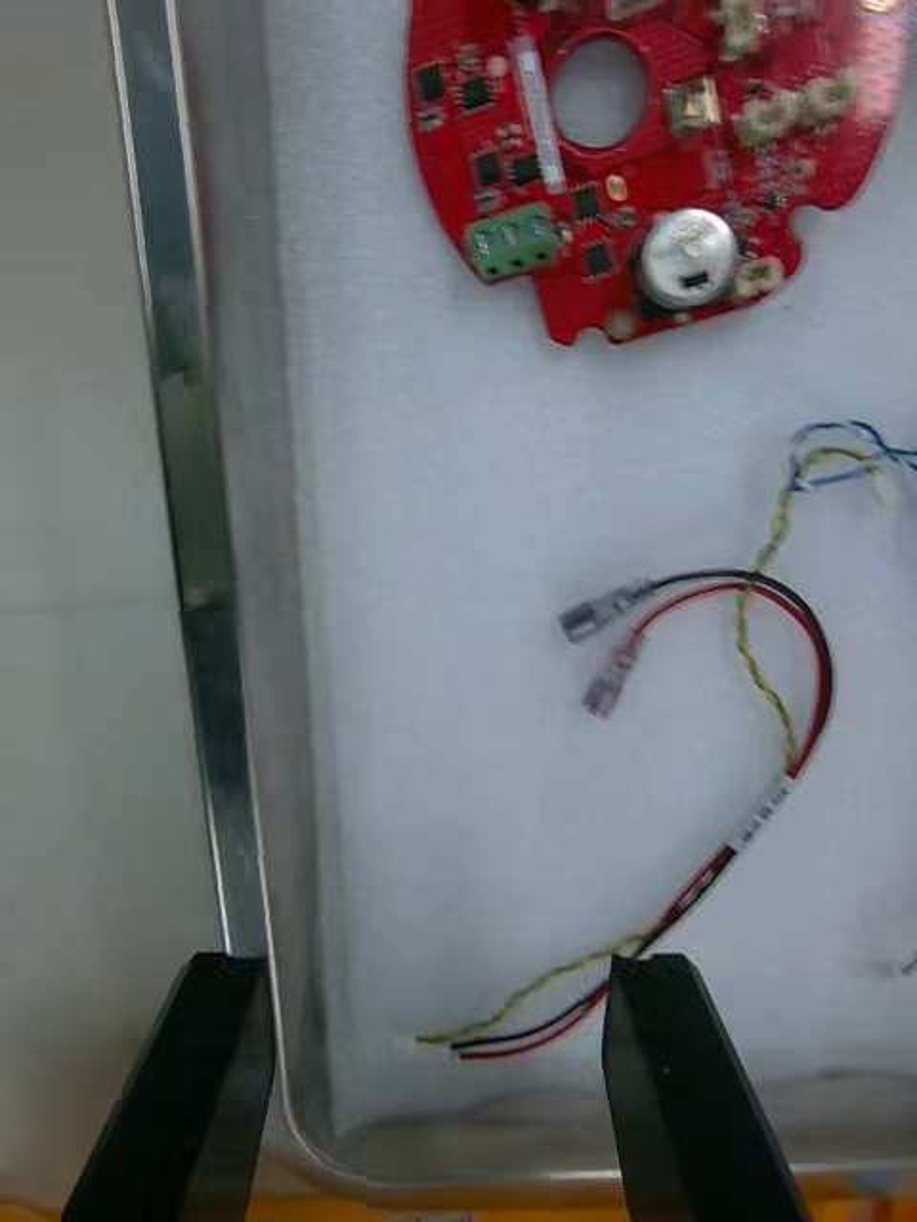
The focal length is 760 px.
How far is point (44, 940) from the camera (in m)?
0.207
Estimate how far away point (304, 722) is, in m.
0.184
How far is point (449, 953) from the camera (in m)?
0.203
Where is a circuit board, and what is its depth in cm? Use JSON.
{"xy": [631, 153], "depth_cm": 14.4}
